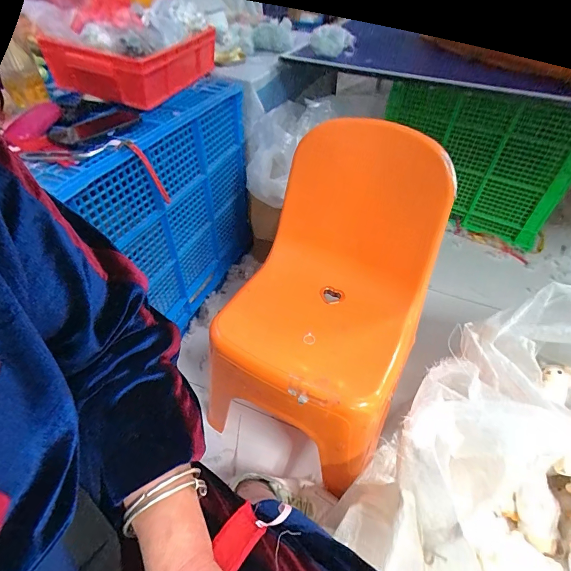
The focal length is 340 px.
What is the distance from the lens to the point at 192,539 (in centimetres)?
25.8

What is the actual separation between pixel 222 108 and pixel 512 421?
84.9 centimetres

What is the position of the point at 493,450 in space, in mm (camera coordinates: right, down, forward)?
(308, 245, 512)

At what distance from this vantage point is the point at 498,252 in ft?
4.30

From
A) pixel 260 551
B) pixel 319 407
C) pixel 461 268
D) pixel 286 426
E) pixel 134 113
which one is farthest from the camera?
pixel 461 268

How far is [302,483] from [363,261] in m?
0.45

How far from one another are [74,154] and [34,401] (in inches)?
19.05

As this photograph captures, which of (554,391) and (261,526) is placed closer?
(261,526)

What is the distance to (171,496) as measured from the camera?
0.893 feet

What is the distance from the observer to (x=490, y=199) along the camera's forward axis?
1294 millimetres

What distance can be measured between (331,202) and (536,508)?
0.64 meters

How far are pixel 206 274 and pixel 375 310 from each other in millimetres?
525

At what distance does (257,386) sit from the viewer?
57.0 centimetres

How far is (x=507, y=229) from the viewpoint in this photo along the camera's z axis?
1298 millimetres

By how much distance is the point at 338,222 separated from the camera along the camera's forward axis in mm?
616

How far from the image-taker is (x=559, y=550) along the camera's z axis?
1.960ft

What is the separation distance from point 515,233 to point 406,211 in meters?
0.99

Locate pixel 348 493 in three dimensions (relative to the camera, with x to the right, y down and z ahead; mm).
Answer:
(117, 386, 640)

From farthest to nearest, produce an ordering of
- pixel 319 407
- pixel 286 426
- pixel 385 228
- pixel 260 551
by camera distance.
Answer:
pixel 286 426
pixel 385 228
pixel 319 407
pixel 260 551

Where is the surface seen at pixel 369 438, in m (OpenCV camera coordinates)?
(0.138, 0.253, 0.570)

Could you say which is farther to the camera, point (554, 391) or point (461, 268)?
point (461, 268)

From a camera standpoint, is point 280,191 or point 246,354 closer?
point 246,354

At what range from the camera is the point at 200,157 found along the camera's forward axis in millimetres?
792
